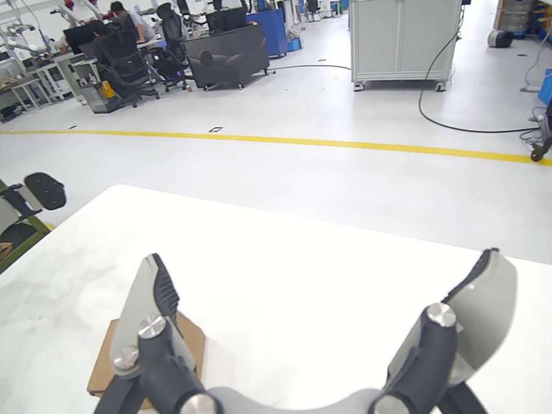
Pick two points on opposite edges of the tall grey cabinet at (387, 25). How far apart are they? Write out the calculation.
Real size ≈ 88.0 cm
Edge pixels: (349, 25), (458, 26)
Size in the image = √((458 - 349)² + (26 - 25)²) = 109 px
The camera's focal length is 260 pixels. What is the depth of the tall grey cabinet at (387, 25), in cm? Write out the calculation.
Depth = focal length × real size / size in the image = 260 × 88.0 / 109 = 209.9 cm
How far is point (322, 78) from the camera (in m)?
3.24
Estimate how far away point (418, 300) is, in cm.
34.2
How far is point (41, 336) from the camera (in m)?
0.38
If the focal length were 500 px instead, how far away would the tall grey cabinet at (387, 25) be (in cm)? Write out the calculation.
Depth = focal length × real size / size in the image = 500 × 88.0 / 109 = 403.7 cm
